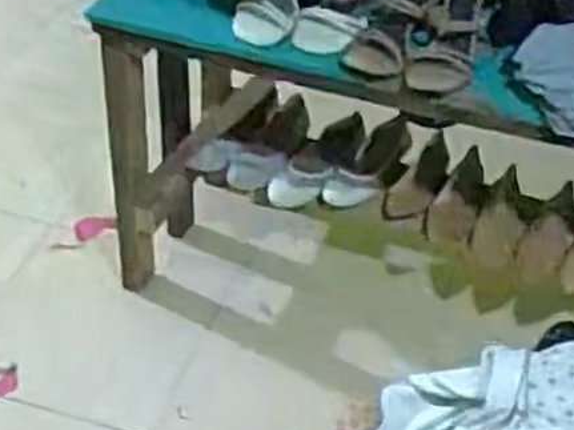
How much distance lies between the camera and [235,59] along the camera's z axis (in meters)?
1.30

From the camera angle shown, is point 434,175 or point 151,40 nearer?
point 151,40

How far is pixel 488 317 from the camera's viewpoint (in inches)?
69.55

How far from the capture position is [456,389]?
1006 mm

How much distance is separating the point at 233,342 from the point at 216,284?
120 mm

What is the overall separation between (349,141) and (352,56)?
0.37 m

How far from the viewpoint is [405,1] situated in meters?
1.28

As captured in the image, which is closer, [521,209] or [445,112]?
[445,112]

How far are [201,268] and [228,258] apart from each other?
0.06m

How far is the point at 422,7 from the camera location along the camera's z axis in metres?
1.29

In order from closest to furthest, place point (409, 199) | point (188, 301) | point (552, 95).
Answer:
point (552, 95) < point (409, 199) < point (188, 301)

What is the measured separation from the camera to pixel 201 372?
171.8 cm

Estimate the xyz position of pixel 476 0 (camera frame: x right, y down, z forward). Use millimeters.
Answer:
(270, -308, 1324)

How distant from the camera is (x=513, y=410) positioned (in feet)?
3.02

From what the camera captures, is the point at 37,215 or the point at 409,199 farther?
the point at 37,215

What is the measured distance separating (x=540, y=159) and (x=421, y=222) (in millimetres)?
239

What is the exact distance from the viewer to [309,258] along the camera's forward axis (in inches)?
71.80

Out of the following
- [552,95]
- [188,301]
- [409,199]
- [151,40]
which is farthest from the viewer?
[188,301]

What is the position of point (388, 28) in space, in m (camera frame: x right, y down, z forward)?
(0.141, -0.261, 1.303)

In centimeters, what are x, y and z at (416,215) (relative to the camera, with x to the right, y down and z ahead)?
(23.1, 0.0, 166.3)

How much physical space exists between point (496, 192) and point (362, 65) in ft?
1.65

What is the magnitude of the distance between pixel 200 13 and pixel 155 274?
0.59m

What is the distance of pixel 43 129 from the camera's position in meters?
2.09
